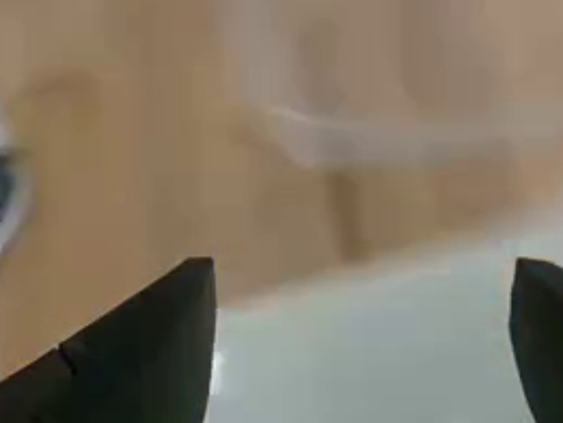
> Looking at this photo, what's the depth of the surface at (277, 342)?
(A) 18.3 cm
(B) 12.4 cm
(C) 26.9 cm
C
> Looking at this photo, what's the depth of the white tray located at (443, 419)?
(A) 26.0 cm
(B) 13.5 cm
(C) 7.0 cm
A
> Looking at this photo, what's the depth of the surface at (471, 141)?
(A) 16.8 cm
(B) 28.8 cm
B
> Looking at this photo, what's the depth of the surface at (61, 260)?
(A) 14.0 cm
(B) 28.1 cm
B
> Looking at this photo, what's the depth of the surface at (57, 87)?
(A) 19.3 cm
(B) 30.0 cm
B
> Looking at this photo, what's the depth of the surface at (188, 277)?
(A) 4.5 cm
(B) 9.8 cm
B
